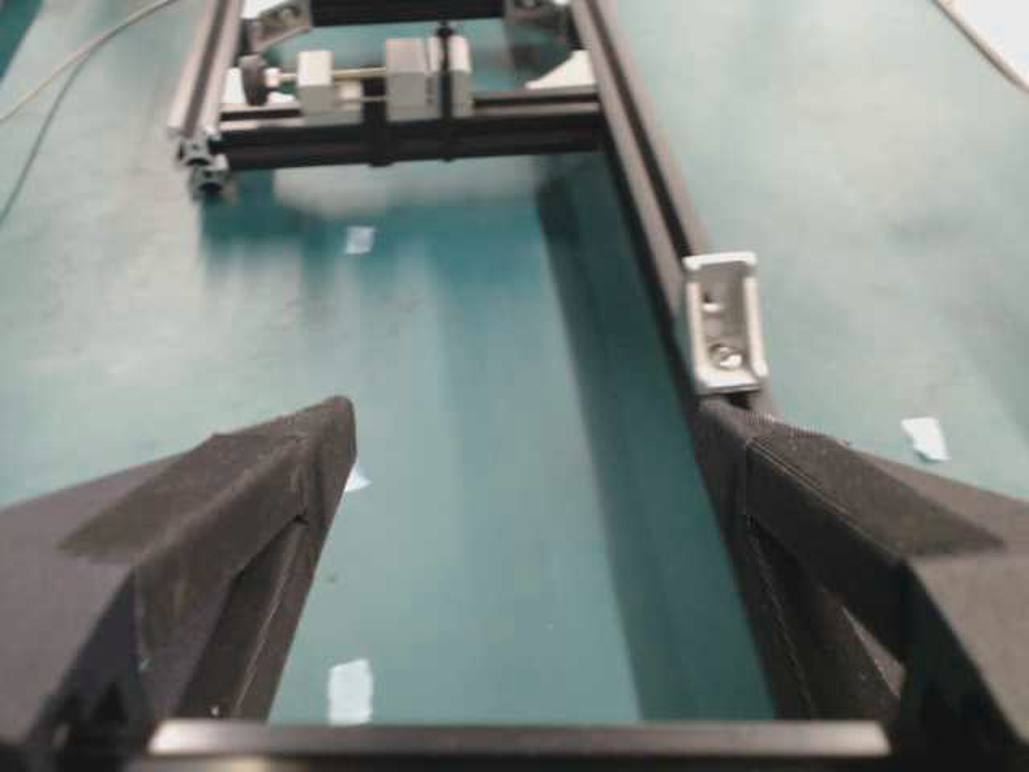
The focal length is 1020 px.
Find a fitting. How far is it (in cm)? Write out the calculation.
Location: (724, 322)
Endpoints: (717, 252), (731, 393)
Size in pixels = sqrt((731 - 717)**2 + (393 - 252)**2) = 142 px
True size ~ 3.7 cm
Depth = focal length * true size / size in pixels = 1020 * 3.7 / 142 = 26.6 cm
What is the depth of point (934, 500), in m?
0.107
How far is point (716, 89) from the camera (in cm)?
47.7
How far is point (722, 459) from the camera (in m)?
0.147
